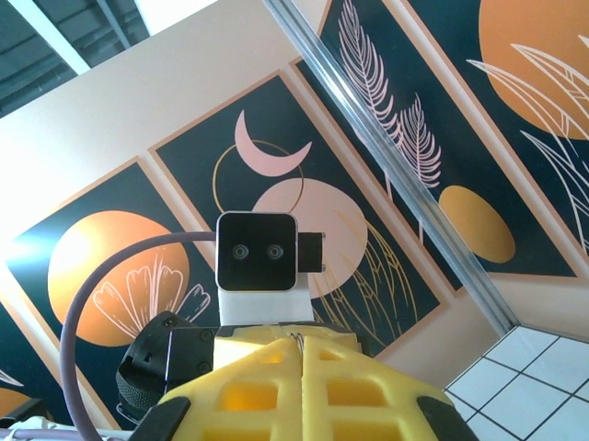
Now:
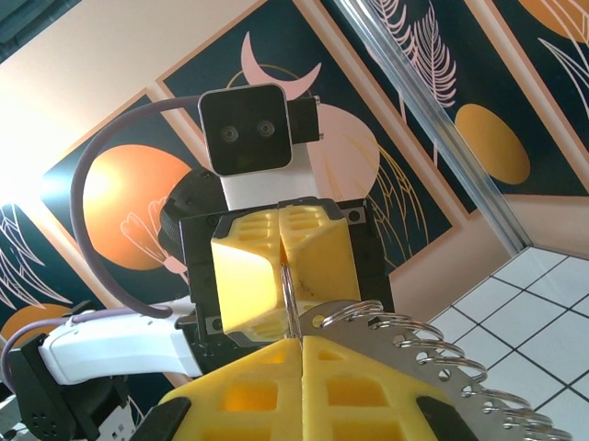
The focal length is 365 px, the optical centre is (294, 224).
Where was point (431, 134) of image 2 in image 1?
[416, 212]
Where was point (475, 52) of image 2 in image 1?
[460, 140]
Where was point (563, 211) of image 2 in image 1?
[550, 291]
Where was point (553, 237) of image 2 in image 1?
[541, 316]
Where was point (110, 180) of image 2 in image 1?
[88, 247]
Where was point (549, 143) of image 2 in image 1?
[534, 225]
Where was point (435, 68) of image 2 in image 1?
[420, 152]
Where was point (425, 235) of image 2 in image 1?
[414, 312]
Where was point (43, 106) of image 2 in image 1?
[26, 168]
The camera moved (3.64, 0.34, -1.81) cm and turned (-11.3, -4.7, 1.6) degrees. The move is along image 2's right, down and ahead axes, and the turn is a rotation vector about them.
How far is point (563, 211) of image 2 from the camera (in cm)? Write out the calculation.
In image 1: (550, 291)
Lens distortion: small
Corrected for the turn = (550, 291) rotated by (11.3, 4.7, -1.6) degrees = (594, 212)
Disparity in x = 594 - 563 = 31 px
Pixels from centre = 594 - 294 = 300 px
Depth = (focal length × move right - pixels from centre × move ahead) / disparity = (365 × 3.64 - 300 × (-1.81)) / 31 = (1328.6 - (-543)) / 31 = 1871.6 / 31 = 60.4 cm
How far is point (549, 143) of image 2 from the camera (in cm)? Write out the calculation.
In image 1: (534, 225)
Lens distortion: small
Corrected for the turn = (534, 225) rotated by (11.3, 4.7, -1.6) degrees = (584, 142)
Disparity in x = 584 - 549 = 35 px
Pixels from centre = 584 - 294 = 290 px
Depth = (focal length × move right - pixels from centre × move ahead) / disparity = (365 × 3.64 - 290 × (-1.81)) / 35 = (1328.6 - (-524.9)) / 35 = 1853.5 / 35 = 53.0 cm
